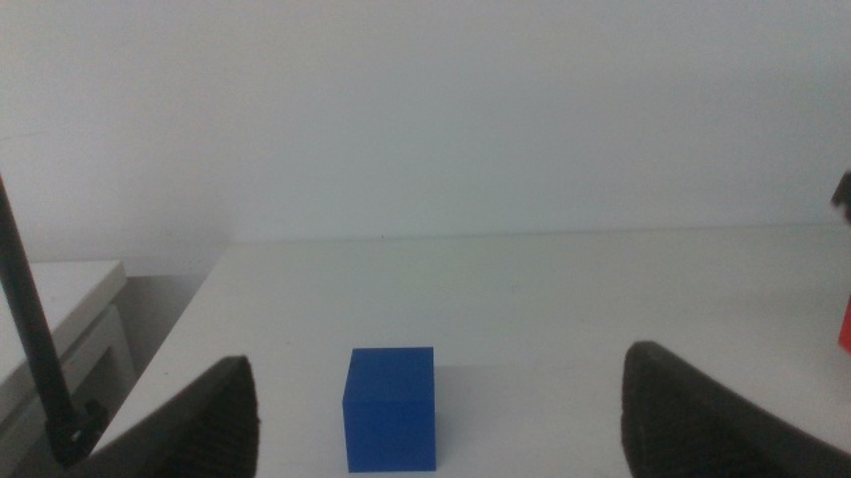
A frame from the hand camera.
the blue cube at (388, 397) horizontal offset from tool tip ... left: 2 cm
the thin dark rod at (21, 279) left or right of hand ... left
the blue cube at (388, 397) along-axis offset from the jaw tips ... 17 cm
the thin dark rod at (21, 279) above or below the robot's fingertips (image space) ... above
